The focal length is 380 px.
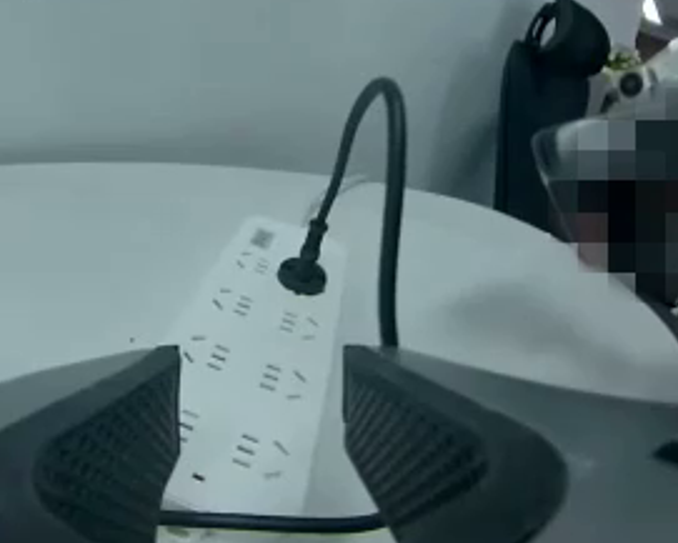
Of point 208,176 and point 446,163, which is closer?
point 208,176

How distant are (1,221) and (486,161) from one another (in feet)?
3.456

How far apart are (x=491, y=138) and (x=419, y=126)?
1.129ft

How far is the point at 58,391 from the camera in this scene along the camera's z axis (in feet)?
0.204

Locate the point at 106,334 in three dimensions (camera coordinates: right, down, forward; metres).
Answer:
(-0.144, 0.046, 0.217)

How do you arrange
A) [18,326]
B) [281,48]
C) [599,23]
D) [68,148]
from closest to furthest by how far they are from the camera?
1. [18,326]
2. [68,148]
3. [281,48]
4. [599,23]

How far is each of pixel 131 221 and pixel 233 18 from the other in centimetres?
26.6

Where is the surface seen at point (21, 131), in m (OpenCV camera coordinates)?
(-0.329, -0.128, 0.288)

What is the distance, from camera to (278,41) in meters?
0.412

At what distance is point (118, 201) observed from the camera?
314mm

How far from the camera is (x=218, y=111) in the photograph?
0.424m

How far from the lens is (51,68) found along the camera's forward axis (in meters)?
0.269

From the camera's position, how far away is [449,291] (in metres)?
0.364

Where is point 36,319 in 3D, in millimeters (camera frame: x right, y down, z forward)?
(-190, 42, 202)

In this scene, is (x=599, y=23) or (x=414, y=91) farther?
(x=599, y=23)

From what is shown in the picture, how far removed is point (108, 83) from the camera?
31.6 centimetres

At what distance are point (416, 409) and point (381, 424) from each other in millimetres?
17

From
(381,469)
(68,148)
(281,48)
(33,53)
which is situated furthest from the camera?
(281,48)

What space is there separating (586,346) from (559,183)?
24.7cm

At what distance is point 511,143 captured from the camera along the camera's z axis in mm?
691

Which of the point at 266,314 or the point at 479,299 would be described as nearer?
the point at 266,314

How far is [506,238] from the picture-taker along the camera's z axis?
485 mm

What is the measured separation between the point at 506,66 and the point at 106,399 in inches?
29.80
